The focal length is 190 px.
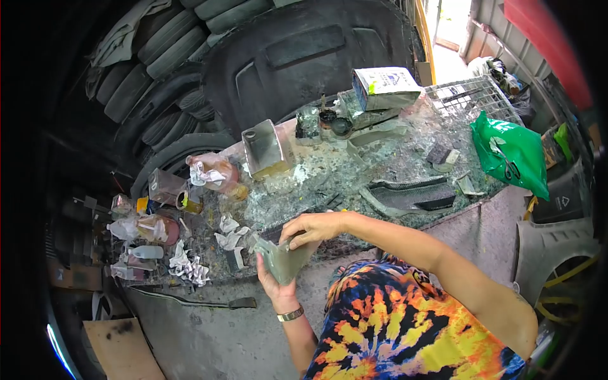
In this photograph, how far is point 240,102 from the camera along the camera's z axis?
1369 millimetres

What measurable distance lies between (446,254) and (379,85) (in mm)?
612

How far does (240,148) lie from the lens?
0.984 metres

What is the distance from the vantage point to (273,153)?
0.910m

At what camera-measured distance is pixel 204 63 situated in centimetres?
97.5

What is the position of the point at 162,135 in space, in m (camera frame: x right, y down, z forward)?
(-1.641, -0.652, 1.614)

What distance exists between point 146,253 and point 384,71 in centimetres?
159.4

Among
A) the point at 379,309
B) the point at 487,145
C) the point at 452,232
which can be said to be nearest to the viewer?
the point at 379,309

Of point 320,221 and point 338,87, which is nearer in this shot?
point 320,221

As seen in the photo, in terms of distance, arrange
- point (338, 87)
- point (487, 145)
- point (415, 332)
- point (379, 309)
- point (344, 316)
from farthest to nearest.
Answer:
point (338, 87), point (487, 145), point (344, 316), point (379, 309), point (415, 332)

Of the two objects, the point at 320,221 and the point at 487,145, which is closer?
the point at 320,221

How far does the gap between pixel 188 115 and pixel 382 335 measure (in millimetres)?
2334

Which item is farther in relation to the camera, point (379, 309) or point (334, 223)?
point (334, 223)

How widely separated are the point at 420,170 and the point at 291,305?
0.676 metres

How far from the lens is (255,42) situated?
101.5cm

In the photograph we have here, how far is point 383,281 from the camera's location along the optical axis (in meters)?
0.349

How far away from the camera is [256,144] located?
93.4 cm

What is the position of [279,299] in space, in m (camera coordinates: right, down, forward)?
(-0.068, 0.227, 0.370)

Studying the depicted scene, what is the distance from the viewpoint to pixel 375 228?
0.351m

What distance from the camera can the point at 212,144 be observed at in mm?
1599

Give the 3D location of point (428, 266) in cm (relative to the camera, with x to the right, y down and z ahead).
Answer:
(23.1, 14.1, 31.1)

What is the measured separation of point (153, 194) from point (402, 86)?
1268 millimetres

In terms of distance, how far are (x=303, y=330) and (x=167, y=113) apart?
2.109 metres
